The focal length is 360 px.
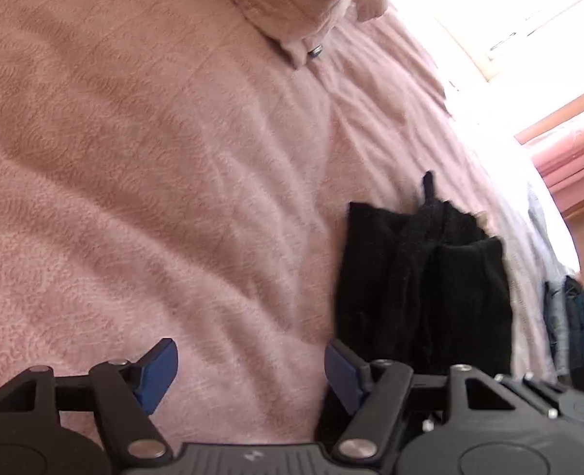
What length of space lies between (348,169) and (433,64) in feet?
1.890

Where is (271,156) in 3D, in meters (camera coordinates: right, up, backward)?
(-0.015, 0.060, -0.266)

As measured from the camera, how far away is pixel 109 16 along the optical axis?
212mm

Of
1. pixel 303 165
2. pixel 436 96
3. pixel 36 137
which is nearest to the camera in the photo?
pixel 36 137

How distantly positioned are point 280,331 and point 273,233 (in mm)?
64

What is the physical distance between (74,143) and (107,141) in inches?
0.77

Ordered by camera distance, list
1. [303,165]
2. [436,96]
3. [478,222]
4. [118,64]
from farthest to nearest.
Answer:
[436,96] → [478,222] → [303,165] → [118,64]

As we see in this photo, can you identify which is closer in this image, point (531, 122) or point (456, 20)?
point (531, 122)

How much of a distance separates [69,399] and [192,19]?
0.303 m

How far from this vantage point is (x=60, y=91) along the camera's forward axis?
0.569ft

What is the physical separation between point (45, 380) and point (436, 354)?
0.973ft

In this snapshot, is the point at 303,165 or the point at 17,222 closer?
the point at 17,222

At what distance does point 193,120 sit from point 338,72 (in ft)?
0.887

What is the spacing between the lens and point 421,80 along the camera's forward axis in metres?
0.633

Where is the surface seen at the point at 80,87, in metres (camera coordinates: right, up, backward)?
(-0.127, 0.096, -0.183)

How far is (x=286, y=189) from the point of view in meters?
0.271

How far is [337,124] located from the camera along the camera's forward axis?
1.151 feet

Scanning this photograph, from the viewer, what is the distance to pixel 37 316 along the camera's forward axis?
0.414 ft

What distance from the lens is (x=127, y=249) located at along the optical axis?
0.173 m

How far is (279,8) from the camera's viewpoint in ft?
1.092

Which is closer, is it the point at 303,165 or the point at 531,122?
the point at 303,165

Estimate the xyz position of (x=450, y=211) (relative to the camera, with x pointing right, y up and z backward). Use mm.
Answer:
(171, 29, -364)

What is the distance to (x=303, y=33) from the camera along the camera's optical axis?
0.340 meters
